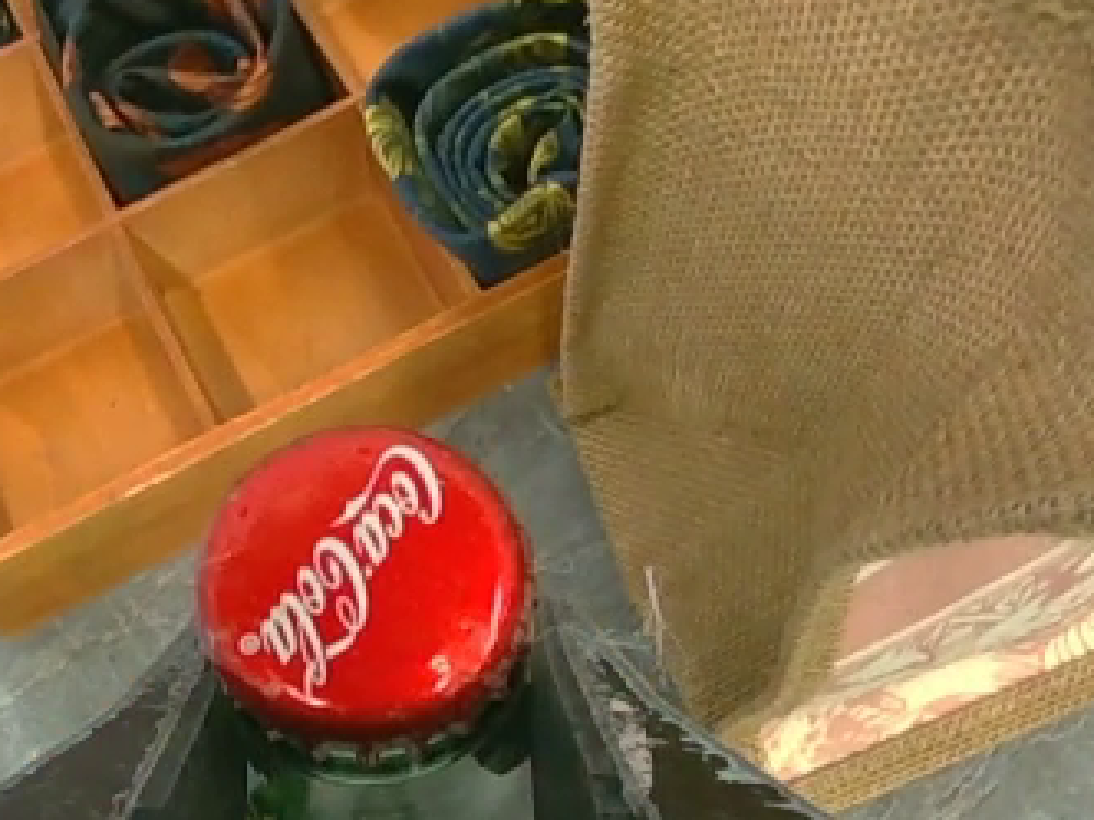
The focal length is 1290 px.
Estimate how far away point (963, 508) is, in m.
0.166
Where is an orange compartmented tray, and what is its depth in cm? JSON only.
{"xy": [80, 363], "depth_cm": 42.4}
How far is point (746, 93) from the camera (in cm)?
22.2
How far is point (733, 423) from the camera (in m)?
0.329
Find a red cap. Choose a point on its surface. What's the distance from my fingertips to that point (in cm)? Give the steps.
Where the fingertips would meet: at (391, 628), depth ≈ 14.9 cm
Red cap: at (367, 571), depth ≈ 11.6 cm
Forward = object depth − fingertip depth = 11.6 − 14.9 = -3.3 cm
Right of the fingertips ≈ -0.2 cm
Down from the fingertips ≈ -0.9 cm
Distance = √(forward² + right² + down²) = √((-3.3)² + (-0.2)² + (-0.9)²) = 3.4 cm
